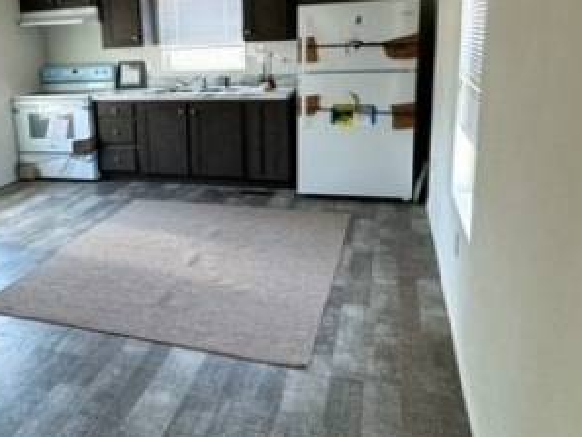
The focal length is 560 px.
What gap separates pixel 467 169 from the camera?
9.64 ft

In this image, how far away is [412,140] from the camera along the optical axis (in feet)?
16.1

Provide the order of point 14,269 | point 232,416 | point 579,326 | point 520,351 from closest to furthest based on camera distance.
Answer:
point 579,326, point 520,351, point 232,416, point 14,269

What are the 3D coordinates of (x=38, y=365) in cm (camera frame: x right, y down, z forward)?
(-117, 69, 248)

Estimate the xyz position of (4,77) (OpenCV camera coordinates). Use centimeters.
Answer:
(-288, -141, 504)

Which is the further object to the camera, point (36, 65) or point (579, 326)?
point (36, 65)

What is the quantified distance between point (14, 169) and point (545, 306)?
5218 millimetres

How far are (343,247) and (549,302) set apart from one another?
8.89 ft

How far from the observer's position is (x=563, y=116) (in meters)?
1.31

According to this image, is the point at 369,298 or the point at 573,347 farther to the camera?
the point at 369,298

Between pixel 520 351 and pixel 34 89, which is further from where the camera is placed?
pixel 34 89

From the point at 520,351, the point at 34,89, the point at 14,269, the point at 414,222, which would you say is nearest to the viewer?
the point at 520,351

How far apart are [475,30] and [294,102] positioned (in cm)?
266

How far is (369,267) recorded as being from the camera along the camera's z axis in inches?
152

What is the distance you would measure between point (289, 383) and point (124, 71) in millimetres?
4081

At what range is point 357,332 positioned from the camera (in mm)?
3076

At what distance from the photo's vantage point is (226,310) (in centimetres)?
313

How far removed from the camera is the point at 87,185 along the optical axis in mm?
5364

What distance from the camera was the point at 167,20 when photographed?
18.0ft

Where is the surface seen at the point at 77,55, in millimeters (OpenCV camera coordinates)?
(-2321, -1777, 5655)

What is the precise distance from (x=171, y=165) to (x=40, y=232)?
1694 millimetres

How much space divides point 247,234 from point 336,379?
1.75 meters

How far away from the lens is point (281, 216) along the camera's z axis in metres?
4.69
